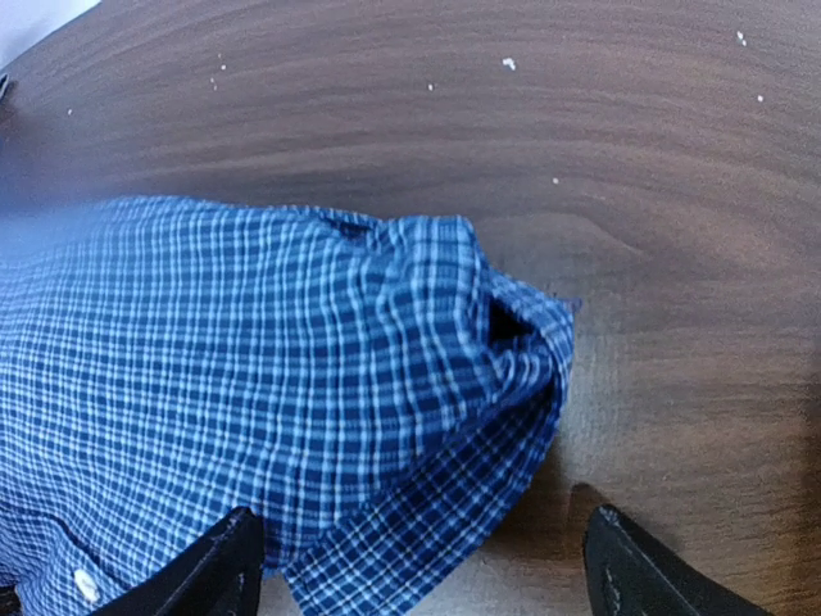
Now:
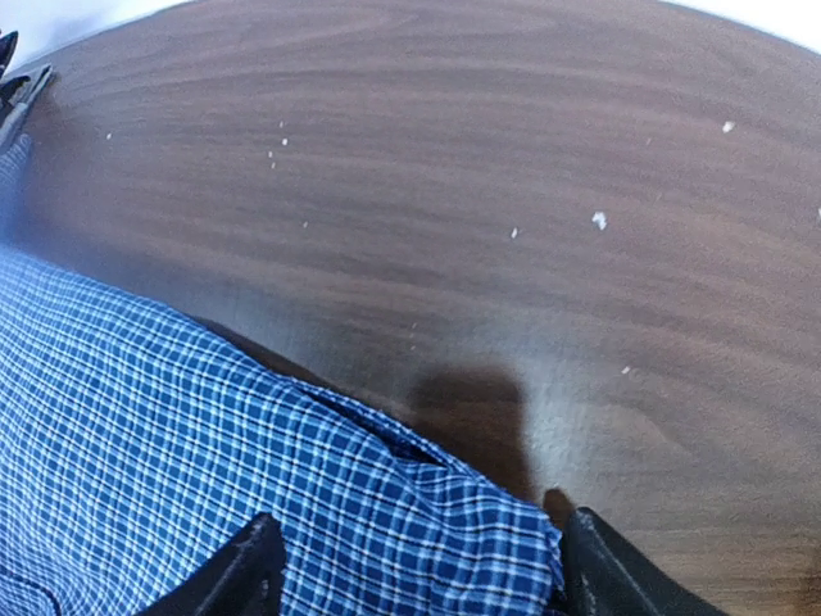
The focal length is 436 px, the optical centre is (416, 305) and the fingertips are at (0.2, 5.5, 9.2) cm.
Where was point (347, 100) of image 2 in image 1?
[273, 23]
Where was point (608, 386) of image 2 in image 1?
[542, 197]
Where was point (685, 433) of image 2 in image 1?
[632, 232]
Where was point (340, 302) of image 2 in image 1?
[283, 176]
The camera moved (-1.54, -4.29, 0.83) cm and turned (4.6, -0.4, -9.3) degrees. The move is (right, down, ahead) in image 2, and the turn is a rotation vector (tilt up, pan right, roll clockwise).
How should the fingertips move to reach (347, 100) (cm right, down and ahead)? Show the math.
Match in image 1: (273, 23)
Lens distortion: too large to triangulate
Depth: about 18.1 cm
Right of the camera: about -3.2 cm
Down from the camera: about -9.3 cm
From the fingertips = (right, down, depth) - fingertips = (-3.2, -9.3, 18.1) - (0.2, 5.5, 9.2) = (-3.4, -14.8, 8.9) cm
Would closing now pinch that exact spot? no
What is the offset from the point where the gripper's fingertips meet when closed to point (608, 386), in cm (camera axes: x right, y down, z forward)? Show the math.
Match in image 1: (542, 197)
Lens distortion: too large to triangulate
Depth: about 12.8 cm
Right of the camera: about 6.1 cm
Down from the camera: about 2.6 cm
From the fingertips = (right, down, depth) - fingertips = (6.1, 2.6, 12.8) - (0.2, 5.5, 9.2) = (5.9, -2.9, 3.6) cm
Would closing now pinch that exact spot? no
